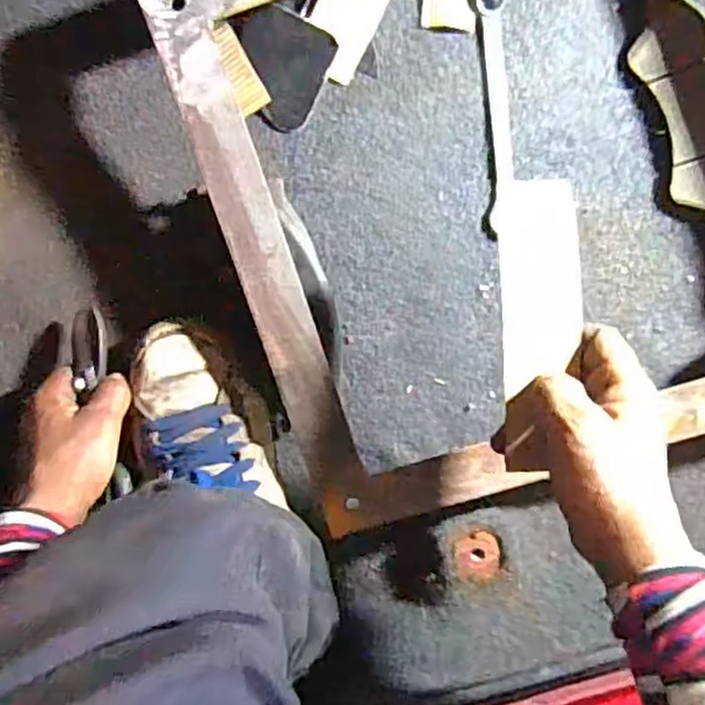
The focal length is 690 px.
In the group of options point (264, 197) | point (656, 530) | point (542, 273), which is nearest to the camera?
point (656, 530)

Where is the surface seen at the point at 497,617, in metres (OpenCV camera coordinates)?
(0.109, 0.199, 0.529)

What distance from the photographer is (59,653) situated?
0.595ft

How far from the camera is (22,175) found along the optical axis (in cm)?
54.0

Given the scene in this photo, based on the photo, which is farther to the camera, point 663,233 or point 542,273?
point 663,233

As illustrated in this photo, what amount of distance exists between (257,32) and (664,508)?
1.342 feet

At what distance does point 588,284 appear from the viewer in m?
0.54

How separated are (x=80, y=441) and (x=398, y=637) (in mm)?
277

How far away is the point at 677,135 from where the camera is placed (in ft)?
1.64

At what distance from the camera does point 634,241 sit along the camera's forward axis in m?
0.53

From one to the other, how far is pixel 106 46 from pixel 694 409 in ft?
1.63

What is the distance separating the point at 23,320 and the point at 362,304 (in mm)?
276

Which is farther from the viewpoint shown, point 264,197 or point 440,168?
point 440,168

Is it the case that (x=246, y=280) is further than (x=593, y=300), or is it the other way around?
(x=593, y=300)

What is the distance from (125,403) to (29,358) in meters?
0.12

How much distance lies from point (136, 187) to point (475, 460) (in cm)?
32.8

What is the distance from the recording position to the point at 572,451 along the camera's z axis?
0.35 meters

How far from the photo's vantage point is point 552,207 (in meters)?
0.40

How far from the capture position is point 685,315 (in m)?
0.53

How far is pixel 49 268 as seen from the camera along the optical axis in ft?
1.83

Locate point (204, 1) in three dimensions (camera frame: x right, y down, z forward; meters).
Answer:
(-0.094, -0.223, 0.433)

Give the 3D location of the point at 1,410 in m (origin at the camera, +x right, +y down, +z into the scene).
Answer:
(-0.284, 0.046, 0.559)

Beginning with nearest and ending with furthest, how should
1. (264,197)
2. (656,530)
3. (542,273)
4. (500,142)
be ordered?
(656,530)
(542,273)
(264,197)
(500,142)
